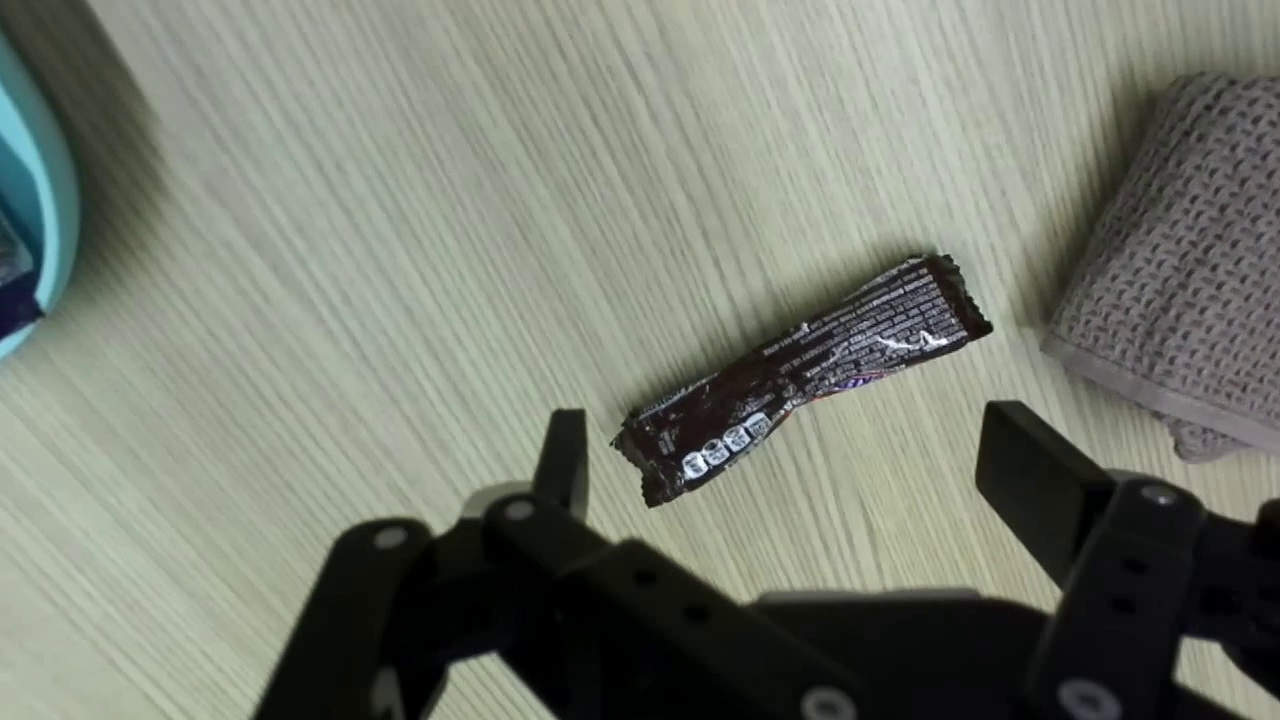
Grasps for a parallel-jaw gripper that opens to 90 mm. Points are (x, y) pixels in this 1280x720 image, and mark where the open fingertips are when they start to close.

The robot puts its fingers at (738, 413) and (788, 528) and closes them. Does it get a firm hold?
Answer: No

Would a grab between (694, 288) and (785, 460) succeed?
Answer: Yes

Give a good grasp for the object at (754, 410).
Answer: [[747, 302], [813, 420]]

